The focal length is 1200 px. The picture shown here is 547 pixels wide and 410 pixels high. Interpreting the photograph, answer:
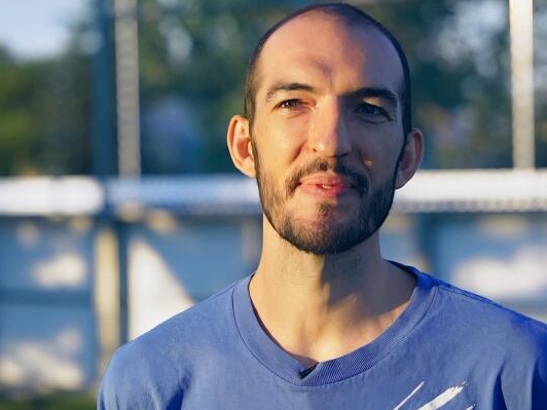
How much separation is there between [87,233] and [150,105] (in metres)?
14.6

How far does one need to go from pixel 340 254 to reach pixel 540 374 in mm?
415

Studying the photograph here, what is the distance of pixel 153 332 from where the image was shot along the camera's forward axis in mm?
2380

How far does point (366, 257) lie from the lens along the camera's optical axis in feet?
7.39

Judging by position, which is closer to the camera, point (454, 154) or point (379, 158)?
point (379, 158)

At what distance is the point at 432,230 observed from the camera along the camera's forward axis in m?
8.63

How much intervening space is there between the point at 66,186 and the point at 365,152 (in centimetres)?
784

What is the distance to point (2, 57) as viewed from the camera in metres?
32.5

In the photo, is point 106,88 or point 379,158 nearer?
point 379,158

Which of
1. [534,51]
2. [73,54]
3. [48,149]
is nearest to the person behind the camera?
[534,51]

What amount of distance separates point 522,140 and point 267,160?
6.29 metres

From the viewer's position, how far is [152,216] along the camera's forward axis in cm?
937

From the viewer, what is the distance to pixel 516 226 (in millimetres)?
8443

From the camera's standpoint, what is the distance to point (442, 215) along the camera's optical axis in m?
8.57

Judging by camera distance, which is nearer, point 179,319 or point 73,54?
point 179,319

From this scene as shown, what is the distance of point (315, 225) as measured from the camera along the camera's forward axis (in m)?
2.15

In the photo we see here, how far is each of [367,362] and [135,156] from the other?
24.2 ft

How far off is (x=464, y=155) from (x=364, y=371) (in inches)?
263

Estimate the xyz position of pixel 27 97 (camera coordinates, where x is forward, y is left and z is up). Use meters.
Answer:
(31.54, 6.48, 2.84)

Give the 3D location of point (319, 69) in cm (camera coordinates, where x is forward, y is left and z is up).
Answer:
(219, -8, 25)

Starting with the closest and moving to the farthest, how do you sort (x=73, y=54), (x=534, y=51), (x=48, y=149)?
(x=534, y=51), (x=48, y=149), (x=73, y=54)

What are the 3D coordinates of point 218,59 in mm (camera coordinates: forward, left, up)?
(19922, 914, 2424)

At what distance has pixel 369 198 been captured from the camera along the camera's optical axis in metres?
2.17
